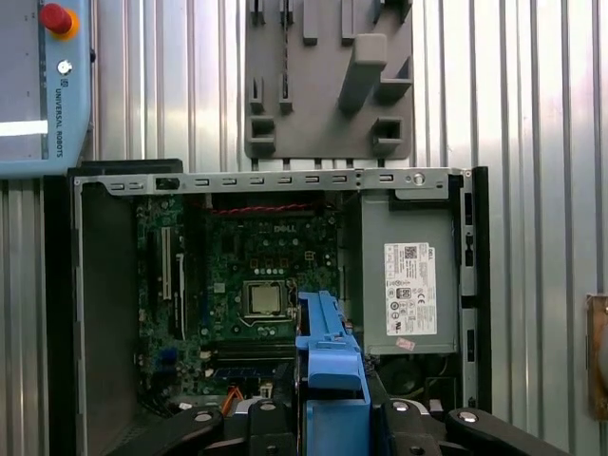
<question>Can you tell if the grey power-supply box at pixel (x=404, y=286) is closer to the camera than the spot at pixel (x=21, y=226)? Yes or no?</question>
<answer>Yes.</answer>
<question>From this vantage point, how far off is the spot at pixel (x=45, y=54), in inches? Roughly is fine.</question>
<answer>17 inches.</answer>
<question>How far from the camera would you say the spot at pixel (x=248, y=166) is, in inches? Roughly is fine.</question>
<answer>18 inches.</answer>
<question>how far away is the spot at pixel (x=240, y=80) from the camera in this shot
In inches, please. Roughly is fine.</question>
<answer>18 inches.</answer>
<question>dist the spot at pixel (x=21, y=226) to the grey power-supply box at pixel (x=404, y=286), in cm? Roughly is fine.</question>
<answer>47 centimeters.</answer>
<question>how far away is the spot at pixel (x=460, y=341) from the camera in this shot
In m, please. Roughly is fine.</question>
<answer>0.31 meters.</answer>
